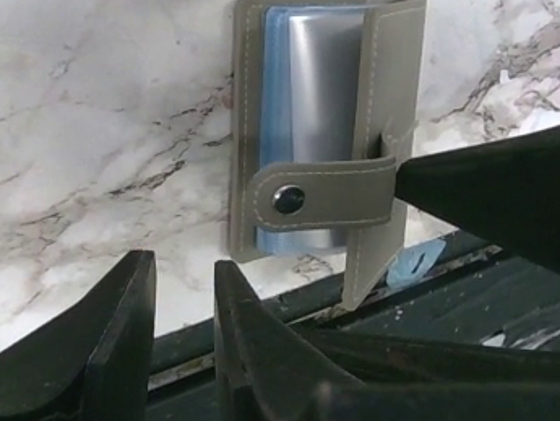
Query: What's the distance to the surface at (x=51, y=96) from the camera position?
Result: Around 0.205 metres.
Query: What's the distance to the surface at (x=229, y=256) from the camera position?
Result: Around 0.264 metres.
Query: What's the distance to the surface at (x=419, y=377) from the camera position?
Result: Around 0.125 metres.
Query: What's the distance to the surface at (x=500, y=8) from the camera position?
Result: Around 0.295 metres.
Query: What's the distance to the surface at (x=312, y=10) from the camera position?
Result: Around 0.219 metres.
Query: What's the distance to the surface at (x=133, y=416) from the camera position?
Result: Around 0.101 metres.
